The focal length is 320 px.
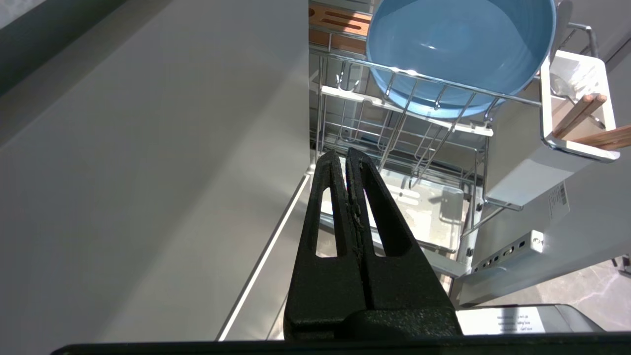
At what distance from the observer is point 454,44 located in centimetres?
41.1

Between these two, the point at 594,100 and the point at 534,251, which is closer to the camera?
the point at 594,100

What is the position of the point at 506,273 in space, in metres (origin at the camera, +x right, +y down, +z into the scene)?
(0.334, 0.159, 0.556)

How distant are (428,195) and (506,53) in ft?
1.28

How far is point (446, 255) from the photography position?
0.69 metres

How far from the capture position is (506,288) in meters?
0.56

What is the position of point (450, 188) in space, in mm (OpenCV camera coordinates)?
(311, 14, 735)

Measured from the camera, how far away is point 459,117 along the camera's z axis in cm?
43.3

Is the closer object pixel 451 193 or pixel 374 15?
pixel 374 15

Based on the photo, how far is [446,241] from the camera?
691 mm

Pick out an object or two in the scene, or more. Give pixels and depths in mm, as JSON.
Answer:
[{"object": "plate", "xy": [459, 53], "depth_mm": 414}, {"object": "caddy", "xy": [542, 148], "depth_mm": 365}]

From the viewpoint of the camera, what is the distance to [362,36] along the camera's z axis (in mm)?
438

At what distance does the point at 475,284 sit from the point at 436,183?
0.23 meters

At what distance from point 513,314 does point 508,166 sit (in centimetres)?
28.1

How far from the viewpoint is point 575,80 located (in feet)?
1.38

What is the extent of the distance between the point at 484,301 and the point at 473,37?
49.4cm

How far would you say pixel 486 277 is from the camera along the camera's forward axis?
60.8 cm

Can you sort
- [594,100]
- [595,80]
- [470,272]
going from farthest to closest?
1. [470,272]
2. [595,80]
3. [594,100]
